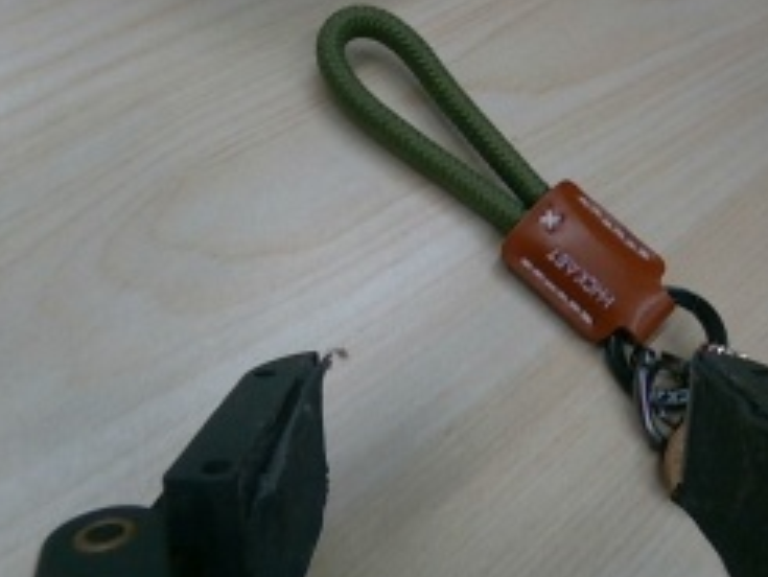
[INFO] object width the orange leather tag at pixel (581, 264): 2.3 centimeters
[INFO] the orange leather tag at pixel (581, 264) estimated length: 3.8 centimeters
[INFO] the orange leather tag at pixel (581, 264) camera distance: 15.0 centimeters
